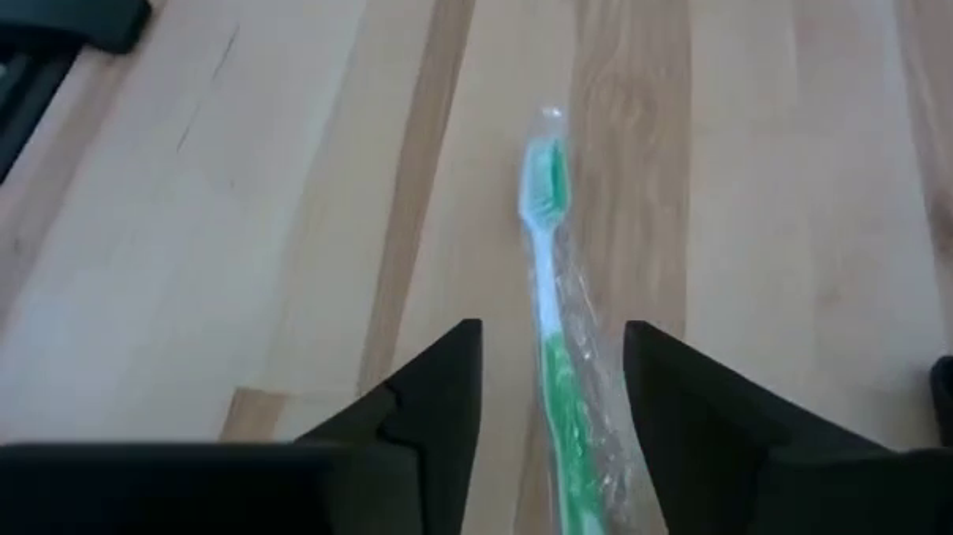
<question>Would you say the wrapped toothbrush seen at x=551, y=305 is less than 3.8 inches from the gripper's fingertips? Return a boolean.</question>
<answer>true</answer>
